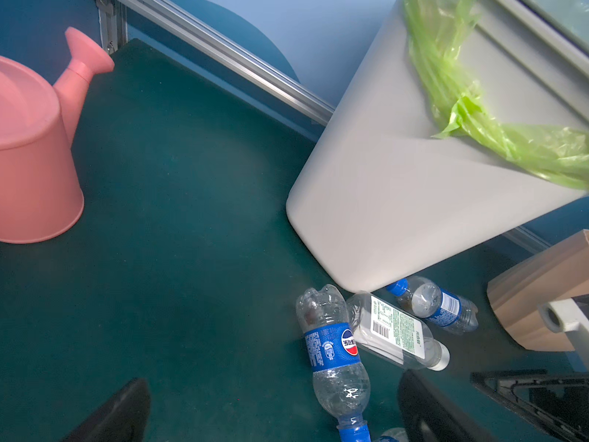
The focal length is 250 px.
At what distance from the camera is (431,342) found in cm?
36.8

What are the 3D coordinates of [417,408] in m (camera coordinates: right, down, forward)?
(0.039, 0.056, 0.079)

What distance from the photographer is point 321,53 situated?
47.0 cm

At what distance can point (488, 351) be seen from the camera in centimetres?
49.5

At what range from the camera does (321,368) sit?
254mm

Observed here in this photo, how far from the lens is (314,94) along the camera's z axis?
1.665 ft

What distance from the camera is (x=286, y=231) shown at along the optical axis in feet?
1.287

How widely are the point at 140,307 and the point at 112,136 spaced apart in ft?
0.757

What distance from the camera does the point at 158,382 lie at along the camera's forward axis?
8.21 inches

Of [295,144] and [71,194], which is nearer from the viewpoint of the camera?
[71,194]

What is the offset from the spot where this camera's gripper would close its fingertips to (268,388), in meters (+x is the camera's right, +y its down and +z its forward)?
(-0.019, 0.111, 0.167)

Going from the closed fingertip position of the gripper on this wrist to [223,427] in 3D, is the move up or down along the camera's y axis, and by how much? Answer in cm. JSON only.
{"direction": "down", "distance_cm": 12.5}

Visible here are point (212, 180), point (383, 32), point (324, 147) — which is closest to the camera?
point (383, 32)

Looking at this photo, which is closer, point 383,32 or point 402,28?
point 402,28

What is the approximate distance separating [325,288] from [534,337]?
0.506 meters

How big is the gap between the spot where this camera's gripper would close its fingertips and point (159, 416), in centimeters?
18.6

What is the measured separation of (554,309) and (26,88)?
52.6 centimetres

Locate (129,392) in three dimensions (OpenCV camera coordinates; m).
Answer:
(-0.054, 0.052, 0.072)

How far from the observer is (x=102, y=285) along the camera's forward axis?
22.7 centimetres

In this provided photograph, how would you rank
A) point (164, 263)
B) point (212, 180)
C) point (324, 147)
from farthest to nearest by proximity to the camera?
1. point (212, 180)
2. point (324, 147)
3. point (164, 263)

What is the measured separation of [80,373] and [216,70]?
1.639 ft

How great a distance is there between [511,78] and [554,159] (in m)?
0.058

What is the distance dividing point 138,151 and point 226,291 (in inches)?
8.70

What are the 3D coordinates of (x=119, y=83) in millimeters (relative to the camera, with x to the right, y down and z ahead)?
(-276, -201, 383)

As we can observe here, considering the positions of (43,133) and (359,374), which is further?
(359,374)

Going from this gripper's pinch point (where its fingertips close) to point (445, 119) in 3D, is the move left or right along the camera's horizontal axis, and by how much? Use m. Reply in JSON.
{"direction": "right", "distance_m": 0.128}

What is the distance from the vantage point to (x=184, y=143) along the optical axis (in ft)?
1.258
